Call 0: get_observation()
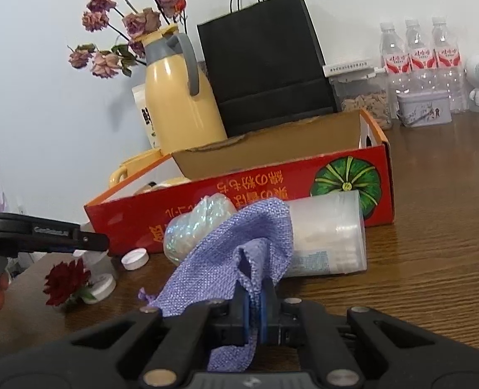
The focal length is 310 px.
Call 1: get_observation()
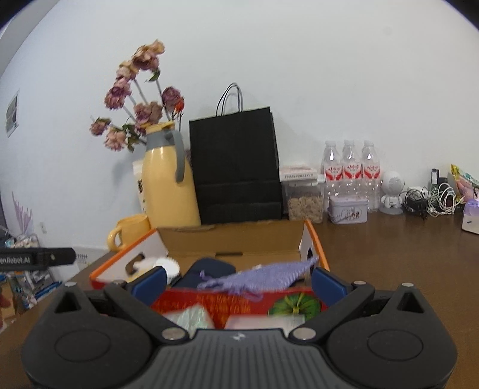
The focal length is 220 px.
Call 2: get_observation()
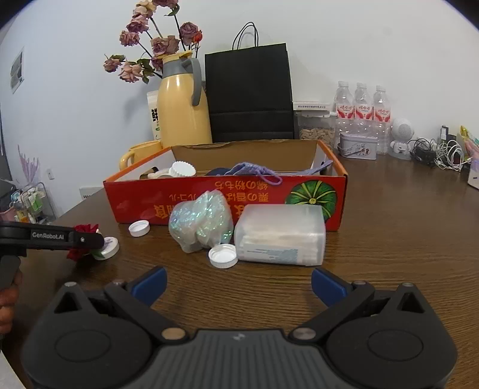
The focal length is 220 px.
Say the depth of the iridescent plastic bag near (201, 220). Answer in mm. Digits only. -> 211
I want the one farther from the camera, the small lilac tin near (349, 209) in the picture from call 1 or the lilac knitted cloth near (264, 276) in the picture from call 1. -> small lilac tin
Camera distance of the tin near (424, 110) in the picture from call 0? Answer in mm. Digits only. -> 515
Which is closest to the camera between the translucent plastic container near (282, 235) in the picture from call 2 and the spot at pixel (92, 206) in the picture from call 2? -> translucent plastic container near (282, 235) in the picture from call 2
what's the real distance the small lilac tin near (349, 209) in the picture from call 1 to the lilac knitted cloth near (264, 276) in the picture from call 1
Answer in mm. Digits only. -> 388
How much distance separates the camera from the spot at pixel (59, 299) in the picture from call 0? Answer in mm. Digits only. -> 261
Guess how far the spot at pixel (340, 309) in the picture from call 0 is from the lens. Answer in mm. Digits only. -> 172
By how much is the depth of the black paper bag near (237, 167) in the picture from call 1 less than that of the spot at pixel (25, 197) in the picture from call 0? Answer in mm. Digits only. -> 736
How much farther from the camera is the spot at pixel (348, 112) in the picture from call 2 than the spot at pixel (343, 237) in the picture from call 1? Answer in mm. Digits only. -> 81
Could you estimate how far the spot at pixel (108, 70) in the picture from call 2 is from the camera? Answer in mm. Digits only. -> 550
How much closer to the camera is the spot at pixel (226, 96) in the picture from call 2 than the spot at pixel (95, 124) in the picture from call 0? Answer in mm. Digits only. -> 406
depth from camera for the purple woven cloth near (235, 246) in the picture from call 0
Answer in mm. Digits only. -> 159
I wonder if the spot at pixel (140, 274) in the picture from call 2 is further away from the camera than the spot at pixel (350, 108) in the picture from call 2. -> no
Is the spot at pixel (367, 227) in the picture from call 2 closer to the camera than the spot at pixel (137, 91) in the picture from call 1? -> yes
